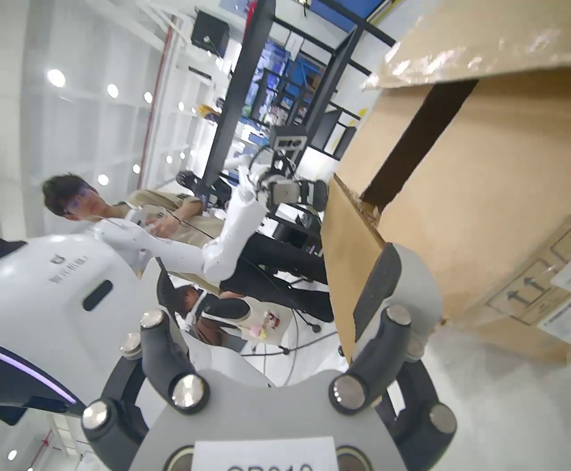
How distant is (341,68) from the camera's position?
75.2cm

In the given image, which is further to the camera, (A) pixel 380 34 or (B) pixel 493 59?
(A) pixel 380 34

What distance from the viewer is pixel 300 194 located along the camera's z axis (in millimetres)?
417

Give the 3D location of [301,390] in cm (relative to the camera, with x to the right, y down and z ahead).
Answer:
(0.7, 4.3, 6.0)

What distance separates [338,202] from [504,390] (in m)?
0.272

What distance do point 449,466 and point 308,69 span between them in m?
4.281

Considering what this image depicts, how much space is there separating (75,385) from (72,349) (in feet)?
0.176

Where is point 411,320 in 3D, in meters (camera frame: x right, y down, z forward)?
(0.048, 0.030, 0.076)

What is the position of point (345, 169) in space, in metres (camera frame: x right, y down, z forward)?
(0.109, -0.105, 0.338)

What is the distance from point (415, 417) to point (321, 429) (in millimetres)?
36

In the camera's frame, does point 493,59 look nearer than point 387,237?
Yes

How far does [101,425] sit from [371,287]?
0.101 m

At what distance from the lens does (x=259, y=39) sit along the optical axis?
0.852 m

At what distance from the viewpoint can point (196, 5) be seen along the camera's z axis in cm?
313.9

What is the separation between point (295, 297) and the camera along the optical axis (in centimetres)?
107.9

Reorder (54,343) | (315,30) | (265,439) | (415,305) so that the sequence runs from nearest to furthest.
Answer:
(265,439)
(415,305)
(54,343)
(315,30)

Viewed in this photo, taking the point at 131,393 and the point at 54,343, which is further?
the point at 54,343

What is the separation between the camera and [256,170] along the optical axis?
0.495m

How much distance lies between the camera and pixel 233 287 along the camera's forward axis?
3.378ft

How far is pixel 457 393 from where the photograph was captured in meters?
0.227

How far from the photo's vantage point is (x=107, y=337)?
355mm

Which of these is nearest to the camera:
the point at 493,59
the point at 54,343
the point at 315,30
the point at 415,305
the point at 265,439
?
the point at 265,439
